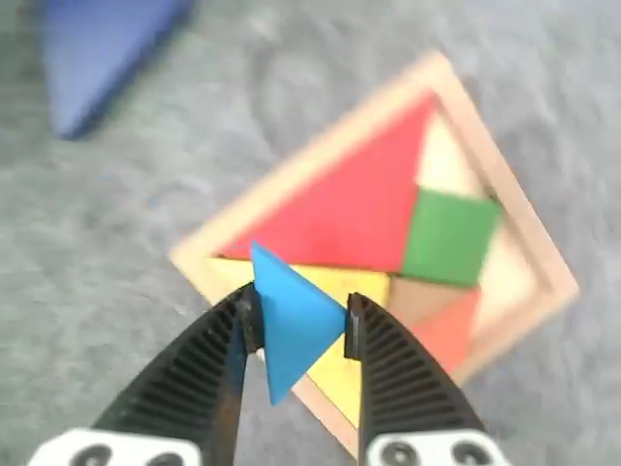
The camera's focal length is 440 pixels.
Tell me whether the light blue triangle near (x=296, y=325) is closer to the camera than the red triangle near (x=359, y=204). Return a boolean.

True

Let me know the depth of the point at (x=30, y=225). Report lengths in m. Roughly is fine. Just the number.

0.15

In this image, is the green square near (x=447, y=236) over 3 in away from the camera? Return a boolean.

True

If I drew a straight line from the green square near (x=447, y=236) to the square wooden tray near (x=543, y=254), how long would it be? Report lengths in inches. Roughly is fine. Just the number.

2

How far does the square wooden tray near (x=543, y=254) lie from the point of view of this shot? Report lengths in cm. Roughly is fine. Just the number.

19

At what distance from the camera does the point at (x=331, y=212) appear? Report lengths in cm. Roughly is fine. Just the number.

16

